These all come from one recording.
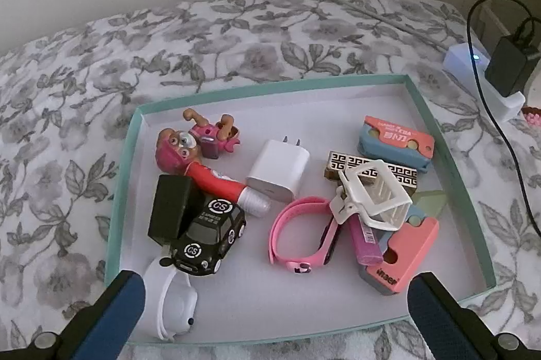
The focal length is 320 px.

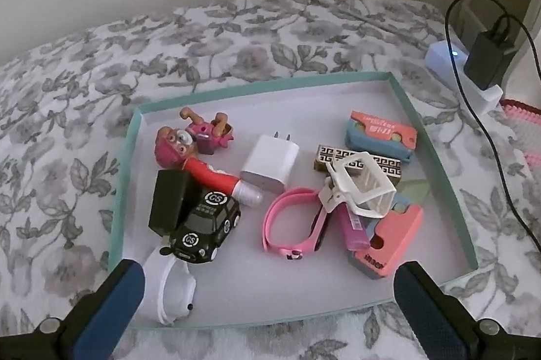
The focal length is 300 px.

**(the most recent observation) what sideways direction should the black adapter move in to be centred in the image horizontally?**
right

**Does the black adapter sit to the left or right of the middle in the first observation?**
right

